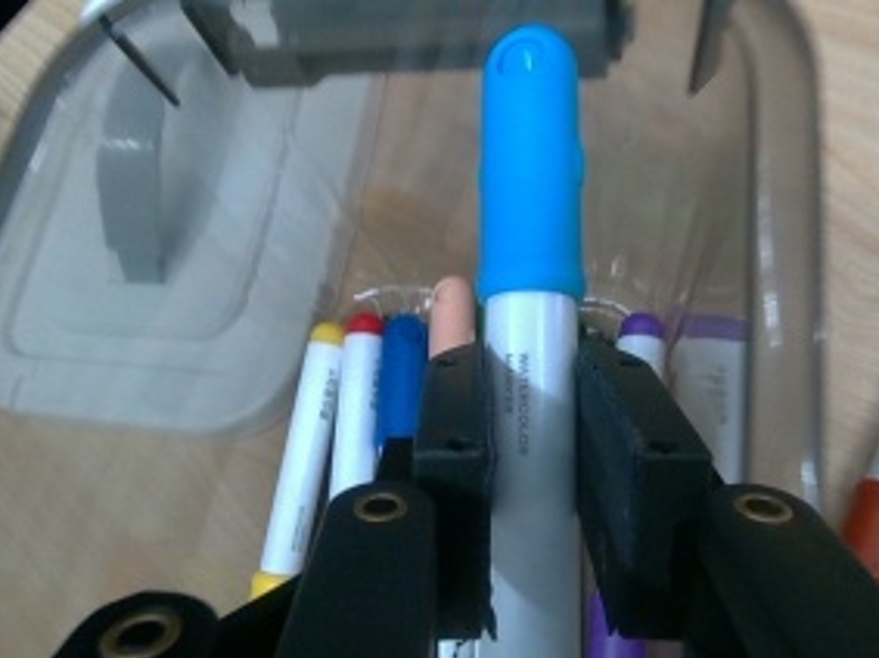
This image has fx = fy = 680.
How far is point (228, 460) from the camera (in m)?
0.259
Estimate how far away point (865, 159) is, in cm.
23.4
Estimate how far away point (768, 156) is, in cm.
10.6
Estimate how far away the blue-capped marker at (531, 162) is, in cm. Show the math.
Physical size ≈ 1.6 cm
Edges: (482, 162), (582, 162)
Size in pixels = 582 − 482 = 100 px
Distance = focal length × physical size / size in pixels = 680 × 1.6 / 100 = 10.9 cm
